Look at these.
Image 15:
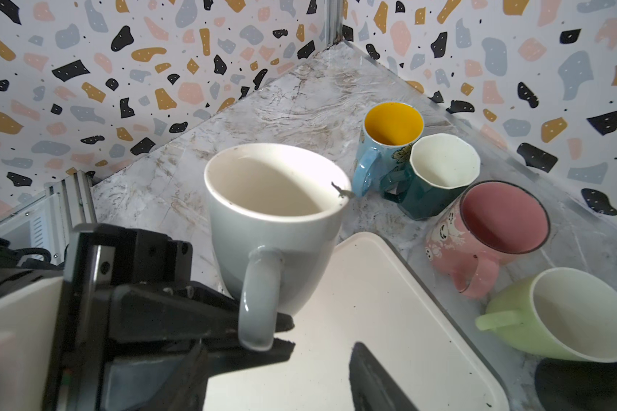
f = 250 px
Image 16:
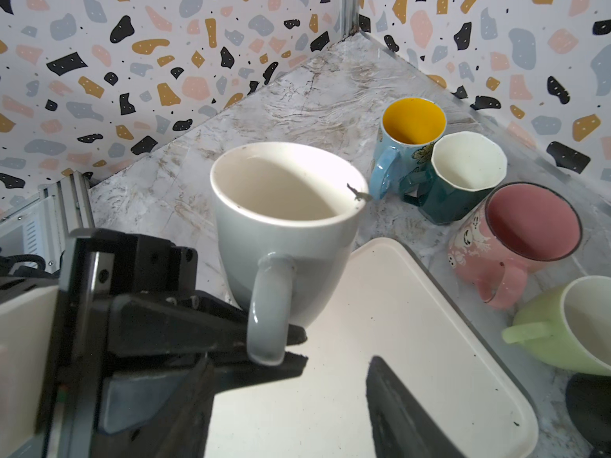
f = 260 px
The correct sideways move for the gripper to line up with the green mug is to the right.
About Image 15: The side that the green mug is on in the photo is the right.
